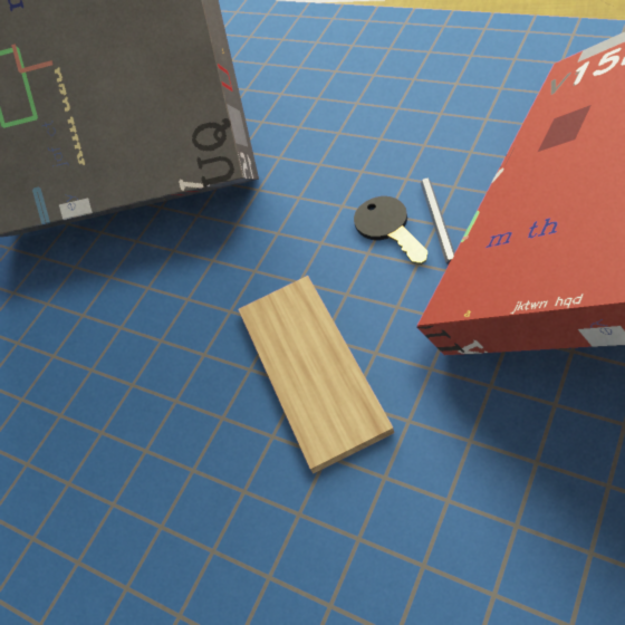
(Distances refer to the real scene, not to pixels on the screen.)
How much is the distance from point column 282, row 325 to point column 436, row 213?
approx. 80 millimeters
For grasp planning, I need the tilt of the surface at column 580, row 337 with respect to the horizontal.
approx. 90 degrees
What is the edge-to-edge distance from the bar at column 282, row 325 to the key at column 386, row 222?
approx. 31 millimeters
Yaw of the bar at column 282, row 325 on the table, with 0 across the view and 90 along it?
approx. 67 degrees
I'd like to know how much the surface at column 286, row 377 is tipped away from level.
approx. 0 degrees
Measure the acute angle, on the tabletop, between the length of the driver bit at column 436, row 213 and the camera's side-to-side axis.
approx. 83 degrees
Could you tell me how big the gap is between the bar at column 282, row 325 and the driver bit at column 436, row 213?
approx. 51 millimeters
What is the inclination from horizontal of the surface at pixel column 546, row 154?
approx. 35 degrees
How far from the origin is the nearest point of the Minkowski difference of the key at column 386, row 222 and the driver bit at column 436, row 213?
approx. 6 millimeters
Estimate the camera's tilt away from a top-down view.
approx. 38 degrees
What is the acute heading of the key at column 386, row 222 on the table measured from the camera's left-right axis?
approx. 51 degrees
